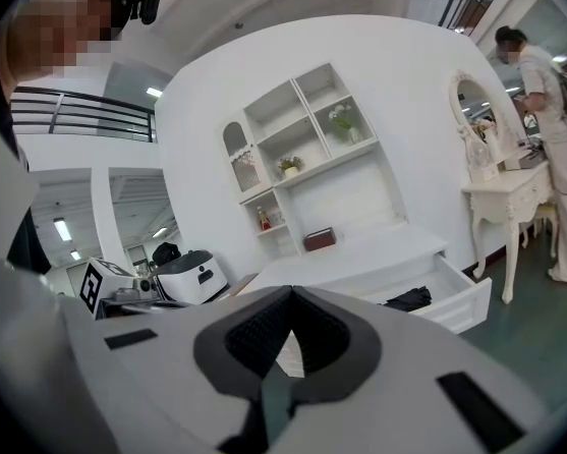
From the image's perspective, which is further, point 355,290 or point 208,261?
point 208,261

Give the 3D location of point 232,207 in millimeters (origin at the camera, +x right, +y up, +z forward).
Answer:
(-486, 184, 1428)

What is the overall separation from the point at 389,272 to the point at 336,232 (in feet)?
1.958

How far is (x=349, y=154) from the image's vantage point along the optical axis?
808 mm

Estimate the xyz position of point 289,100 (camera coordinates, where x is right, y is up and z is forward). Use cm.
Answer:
(3.3, 100.1, 98.9)

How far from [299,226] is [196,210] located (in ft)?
4.056

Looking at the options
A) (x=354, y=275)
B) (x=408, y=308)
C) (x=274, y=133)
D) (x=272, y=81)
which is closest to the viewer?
(x=408, y=308)

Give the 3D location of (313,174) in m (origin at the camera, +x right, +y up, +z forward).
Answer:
(0.208, 0.372, 1.038)

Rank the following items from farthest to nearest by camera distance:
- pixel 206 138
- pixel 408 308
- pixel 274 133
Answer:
pixel 206 138 > pixel 274 133 > pixel 408 308

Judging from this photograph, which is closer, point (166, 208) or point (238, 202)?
point (238, 202)

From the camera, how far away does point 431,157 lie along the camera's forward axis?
74.0 centimetres

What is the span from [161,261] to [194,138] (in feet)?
4.390

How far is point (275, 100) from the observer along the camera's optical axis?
951 millimetres

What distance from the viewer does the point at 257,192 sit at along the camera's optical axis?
3.351 ft

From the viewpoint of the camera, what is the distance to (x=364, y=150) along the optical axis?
2.647ft

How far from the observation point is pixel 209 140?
1.395m

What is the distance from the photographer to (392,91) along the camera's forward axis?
0.715 metres

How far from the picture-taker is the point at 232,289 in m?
1.222

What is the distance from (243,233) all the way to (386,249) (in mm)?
1174

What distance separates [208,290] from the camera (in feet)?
4.114

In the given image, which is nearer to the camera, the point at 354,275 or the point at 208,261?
the point at 354,275

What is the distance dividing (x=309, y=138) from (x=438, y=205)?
3.539 feet

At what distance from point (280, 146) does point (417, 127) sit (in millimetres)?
1050
